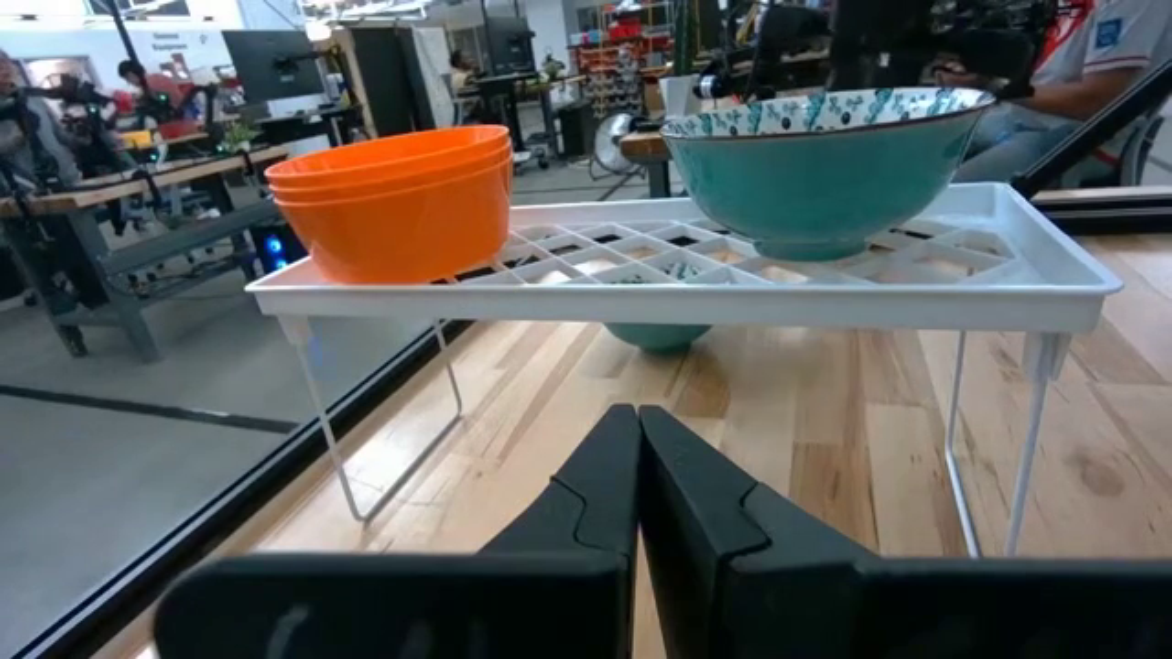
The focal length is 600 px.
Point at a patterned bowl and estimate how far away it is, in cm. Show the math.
Pixel: (824, 165)
Opposite edges: (686, 191), (959, 161)
Size in the image = sqrt((959 - 686)^2 + (191 - 161)^2) = 275 px
True size ≈ 9.8 cm
Depth = focal length * true size / size in the image = 600 * 9.8 / 275 = 21.4 cm
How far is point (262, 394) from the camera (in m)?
2.498
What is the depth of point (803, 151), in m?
0.195
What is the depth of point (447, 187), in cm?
25.5
